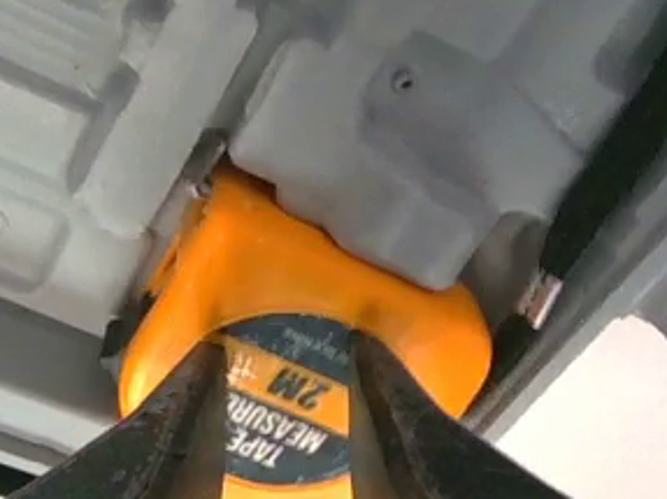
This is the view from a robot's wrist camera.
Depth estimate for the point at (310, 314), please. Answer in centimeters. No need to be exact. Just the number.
14
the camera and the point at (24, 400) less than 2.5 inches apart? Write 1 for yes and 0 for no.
0
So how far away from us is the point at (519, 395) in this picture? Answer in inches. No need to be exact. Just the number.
6
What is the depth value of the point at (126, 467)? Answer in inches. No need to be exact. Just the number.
4
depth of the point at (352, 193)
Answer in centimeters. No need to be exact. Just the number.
14
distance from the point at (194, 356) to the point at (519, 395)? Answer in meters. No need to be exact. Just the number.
0.06
